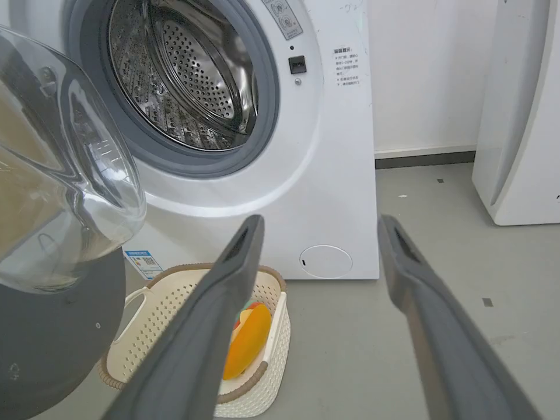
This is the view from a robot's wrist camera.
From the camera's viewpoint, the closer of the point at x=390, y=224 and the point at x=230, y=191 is the point at x=390, y=224.
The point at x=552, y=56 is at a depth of 401 mm.
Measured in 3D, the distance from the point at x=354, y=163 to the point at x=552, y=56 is 374 mm.
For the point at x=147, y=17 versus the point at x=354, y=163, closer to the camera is the point at x=354, y=163.
